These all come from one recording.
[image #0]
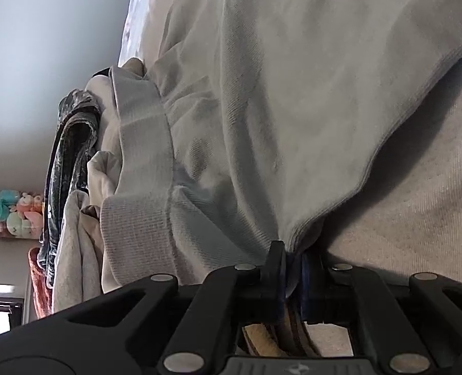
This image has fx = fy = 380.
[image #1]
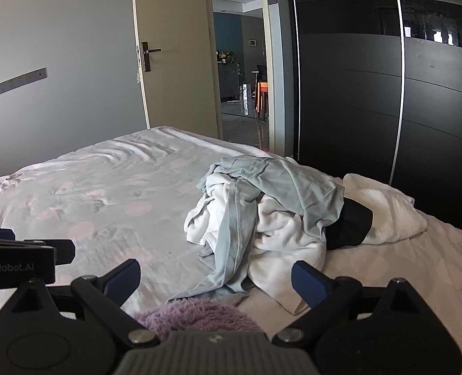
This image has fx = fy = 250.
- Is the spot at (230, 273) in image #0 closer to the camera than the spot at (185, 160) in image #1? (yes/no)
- yes
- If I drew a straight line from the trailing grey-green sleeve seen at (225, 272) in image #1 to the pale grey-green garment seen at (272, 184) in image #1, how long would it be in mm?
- 175 mm
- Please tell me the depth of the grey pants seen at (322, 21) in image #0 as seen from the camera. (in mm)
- 132 mm
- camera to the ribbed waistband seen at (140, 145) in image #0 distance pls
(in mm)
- 257 mm
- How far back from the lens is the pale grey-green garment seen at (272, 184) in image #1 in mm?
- 437 mm
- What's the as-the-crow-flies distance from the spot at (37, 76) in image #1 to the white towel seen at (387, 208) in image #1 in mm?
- 2270 mm
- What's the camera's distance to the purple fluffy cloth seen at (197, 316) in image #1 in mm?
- 180 mm
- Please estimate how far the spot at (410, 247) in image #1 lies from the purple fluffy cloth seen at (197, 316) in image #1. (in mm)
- 436 mm
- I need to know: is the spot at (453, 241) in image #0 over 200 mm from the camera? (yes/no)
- no
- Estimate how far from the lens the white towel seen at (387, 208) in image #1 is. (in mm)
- 454 mm
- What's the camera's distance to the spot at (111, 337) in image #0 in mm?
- 70 mm
